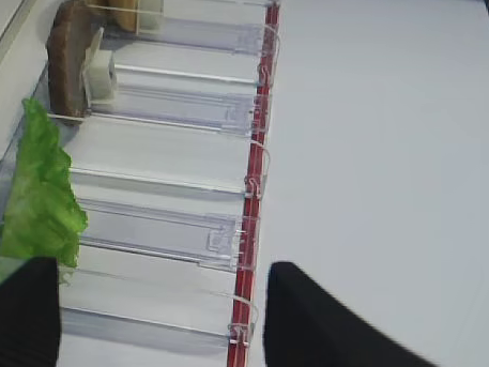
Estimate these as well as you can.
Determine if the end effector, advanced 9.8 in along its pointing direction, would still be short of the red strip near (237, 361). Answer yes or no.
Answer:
No
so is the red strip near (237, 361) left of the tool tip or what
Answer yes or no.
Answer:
No
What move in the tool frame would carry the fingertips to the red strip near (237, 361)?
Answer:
1.6 in to the right, then 5.5 in down, then 5.4 in forward
